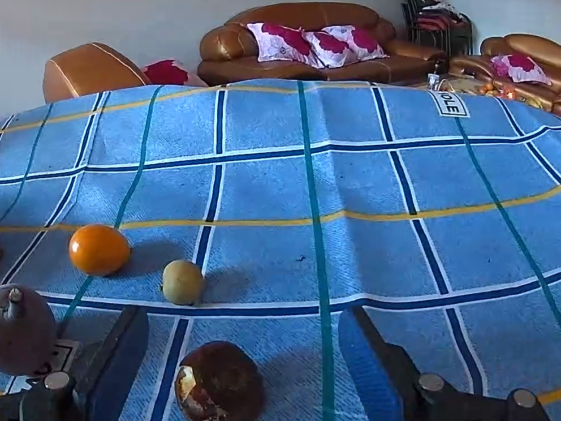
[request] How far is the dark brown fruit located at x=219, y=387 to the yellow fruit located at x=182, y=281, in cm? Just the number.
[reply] 7.5
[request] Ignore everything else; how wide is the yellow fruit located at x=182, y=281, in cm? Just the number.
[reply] 2.5
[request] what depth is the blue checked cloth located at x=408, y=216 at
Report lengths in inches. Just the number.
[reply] 9.2
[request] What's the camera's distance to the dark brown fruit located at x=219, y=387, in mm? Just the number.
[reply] 127
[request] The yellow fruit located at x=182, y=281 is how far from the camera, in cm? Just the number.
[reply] 19.0
